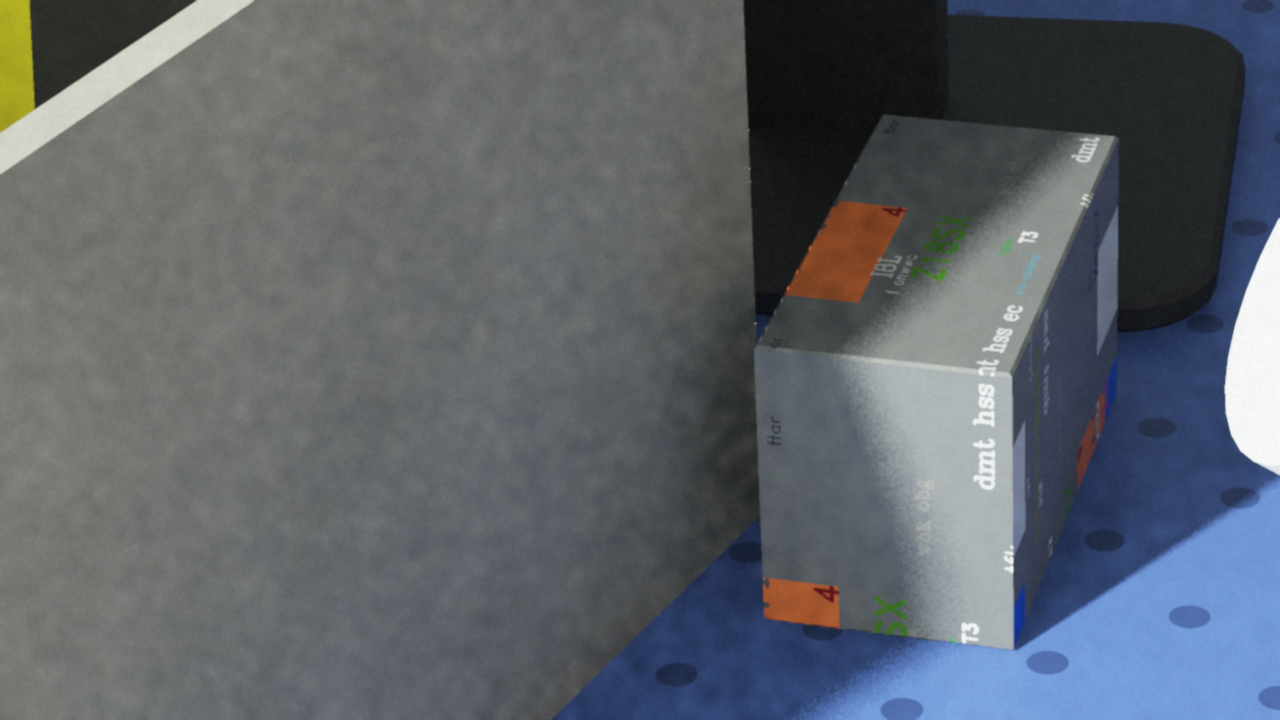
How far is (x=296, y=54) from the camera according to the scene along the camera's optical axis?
0.86 metres

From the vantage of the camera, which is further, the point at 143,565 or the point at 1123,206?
the point at 1123,206

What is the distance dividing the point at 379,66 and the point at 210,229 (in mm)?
60

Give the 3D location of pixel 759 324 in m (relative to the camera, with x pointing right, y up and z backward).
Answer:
(0.032, 0.009, -1.170)

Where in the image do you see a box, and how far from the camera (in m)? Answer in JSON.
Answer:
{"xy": [938, 381], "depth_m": 0.999}

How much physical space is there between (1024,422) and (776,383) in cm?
5.8

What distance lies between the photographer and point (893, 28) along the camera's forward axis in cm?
122.3

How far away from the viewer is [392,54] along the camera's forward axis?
2.923 ft

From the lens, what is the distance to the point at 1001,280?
3.380ft

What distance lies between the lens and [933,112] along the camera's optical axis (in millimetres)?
1234

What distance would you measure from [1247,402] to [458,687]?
0.972 ft

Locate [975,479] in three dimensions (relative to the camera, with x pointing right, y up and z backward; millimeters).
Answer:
(77, -27, -1009)

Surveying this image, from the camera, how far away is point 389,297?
91.1 cm

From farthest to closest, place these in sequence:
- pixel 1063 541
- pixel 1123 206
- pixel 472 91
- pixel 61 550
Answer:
pixel 1123 206 > pixel 1063 541 > pixel 472 91 > pixel 61 550

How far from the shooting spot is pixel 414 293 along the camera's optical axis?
0.92 meters

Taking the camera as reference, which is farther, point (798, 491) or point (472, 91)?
point (798, 491)

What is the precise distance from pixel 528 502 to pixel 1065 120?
313 mm

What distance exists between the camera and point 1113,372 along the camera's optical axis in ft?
3.68
